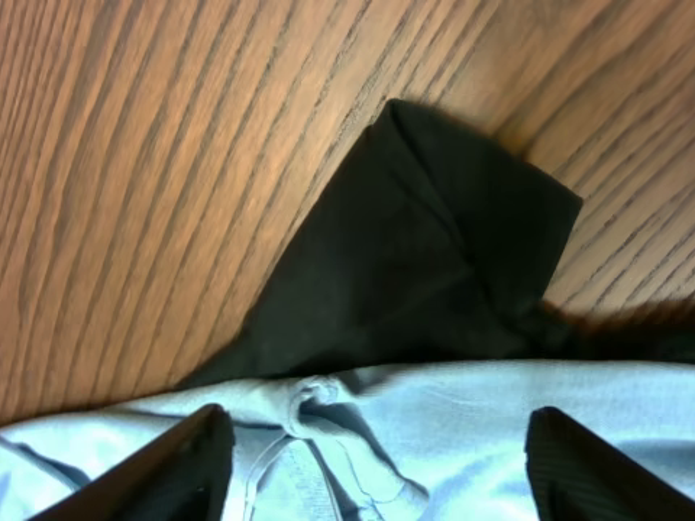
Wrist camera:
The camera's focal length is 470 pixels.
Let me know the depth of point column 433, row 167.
Around 149 millimetres.
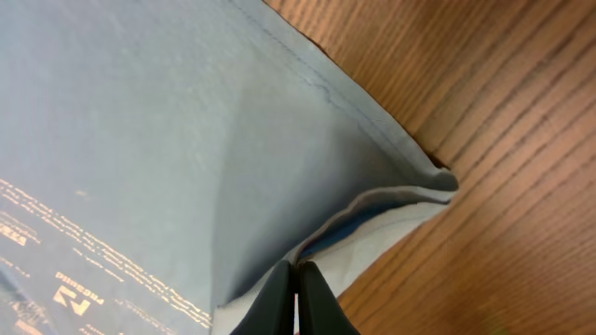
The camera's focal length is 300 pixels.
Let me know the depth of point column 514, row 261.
Around 178 millimetres.
